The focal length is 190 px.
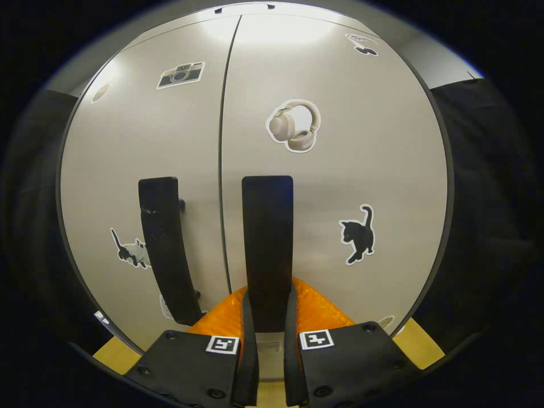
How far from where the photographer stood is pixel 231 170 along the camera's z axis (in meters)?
0.14

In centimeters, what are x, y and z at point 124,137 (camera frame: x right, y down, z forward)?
(-15.3, -8.1, 13.1)

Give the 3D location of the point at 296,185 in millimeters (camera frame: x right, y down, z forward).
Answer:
(20, -18, 147)

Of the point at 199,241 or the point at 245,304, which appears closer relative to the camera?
the point at 245,304

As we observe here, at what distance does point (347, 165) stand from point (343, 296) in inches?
6.13

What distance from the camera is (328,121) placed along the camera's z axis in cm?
14.4

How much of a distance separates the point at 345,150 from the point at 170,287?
19.3 cm

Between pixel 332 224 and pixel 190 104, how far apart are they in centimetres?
18.2

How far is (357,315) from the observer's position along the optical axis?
0.563 feet

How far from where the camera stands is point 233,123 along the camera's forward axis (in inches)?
5.47

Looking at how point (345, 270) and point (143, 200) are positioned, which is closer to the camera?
point (143, 200)

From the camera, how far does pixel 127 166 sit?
0.14 meters

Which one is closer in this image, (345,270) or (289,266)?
(289,266)

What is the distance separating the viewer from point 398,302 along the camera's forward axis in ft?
0.58

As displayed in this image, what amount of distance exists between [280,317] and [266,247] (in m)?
0.07

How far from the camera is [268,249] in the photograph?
0.11 meters

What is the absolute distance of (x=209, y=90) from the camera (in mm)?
134

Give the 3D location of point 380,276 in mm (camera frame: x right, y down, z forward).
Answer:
(125, 92, 165)

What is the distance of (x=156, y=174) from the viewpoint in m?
0.14

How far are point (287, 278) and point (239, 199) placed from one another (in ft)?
0.26
